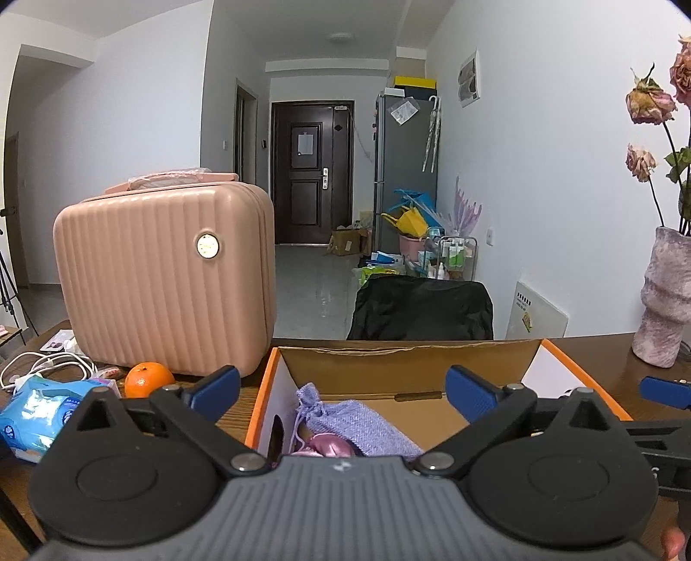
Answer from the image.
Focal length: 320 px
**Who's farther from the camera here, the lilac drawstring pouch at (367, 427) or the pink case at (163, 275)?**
the pink case

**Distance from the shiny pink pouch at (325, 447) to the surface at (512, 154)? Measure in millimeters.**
~1592mm

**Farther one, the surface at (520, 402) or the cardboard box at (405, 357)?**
the cardboard box at (405, 357)

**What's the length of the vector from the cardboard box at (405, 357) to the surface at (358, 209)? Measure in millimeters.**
~4377mm

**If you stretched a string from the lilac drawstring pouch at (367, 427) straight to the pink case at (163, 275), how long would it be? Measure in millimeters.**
~260mm

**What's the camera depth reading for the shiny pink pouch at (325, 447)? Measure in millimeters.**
~200mm

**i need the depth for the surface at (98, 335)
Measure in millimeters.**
~338mm

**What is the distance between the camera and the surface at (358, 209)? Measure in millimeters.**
~4544mm

